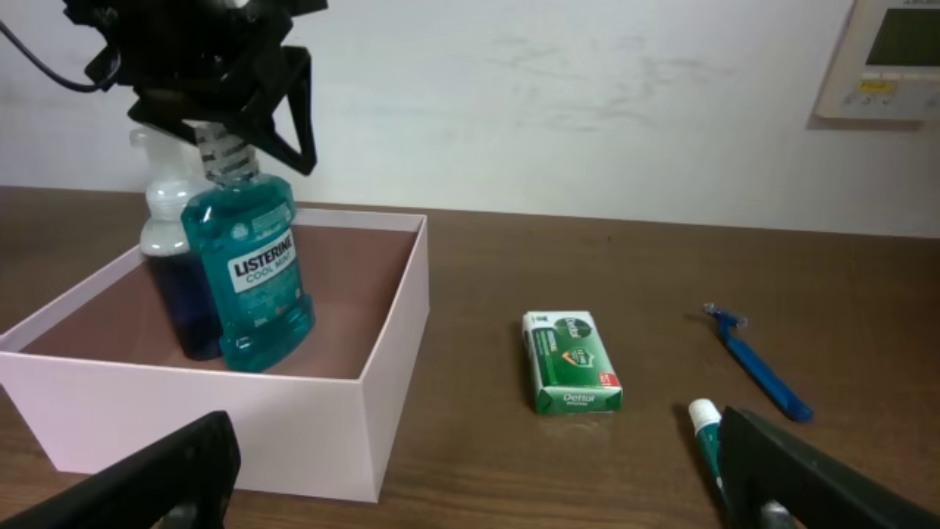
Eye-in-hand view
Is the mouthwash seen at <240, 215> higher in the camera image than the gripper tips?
Yes.
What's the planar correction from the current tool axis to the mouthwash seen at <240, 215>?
Shift 14.2 centimetres left and 2.5 centimetres down.
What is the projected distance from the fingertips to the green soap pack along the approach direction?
17.8 centimetres in the pointing direction.
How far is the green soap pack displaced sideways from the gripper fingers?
Probably 7.3 centimetres right.
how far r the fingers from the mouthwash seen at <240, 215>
The mouthwash seen at <240, 215> is 25.4 centimetres away.
